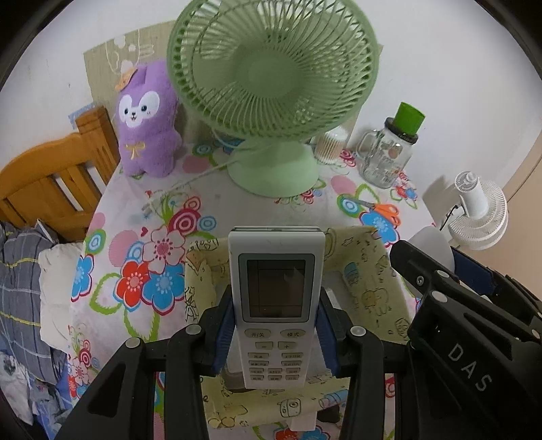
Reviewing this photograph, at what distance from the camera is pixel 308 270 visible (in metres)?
0.093

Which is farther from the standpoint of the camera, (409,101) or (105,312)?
(409,101)

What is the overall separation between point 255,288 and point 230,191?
0.273 meters

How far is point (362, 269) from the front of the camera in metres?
0.226

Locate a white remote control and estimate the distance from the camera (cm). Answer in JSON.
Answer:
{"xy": [276, 298], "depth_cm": 9.7}

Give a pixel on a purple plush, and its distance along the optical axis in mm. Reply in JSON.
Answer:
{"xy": [146, 122], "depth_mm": 258}

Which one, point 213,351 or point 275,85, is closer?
point 213,351

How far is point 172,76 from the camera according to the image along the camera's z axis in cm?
15.5

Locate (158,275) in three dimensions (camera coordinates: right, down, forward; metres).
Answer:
(-0.157, 0.052, 0.250)

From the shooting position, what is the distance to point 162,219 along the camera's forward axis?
296 mm

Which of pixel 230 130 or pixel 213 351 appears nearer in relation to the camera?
pixel 213 351

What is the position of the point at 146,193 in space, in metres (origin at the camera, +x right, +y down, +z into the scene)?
(-0.229, -0.078, 0.319)

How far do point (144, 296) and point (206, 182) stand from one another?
21.8 cm

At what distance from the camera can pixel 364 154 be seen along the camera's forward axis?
39.1 cm

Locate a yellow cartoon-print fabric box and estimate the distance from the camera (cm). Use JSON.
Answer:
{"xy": [369, 284], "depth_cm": 21.2}

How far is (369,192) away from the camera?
1.262ft

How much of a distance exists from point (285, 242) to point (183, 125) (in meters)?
0.417

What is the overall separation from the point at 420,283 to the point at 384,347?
0.041m

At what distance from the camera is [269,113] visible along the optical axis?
18.4 centimetres

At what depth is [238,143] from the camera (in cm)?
39.3
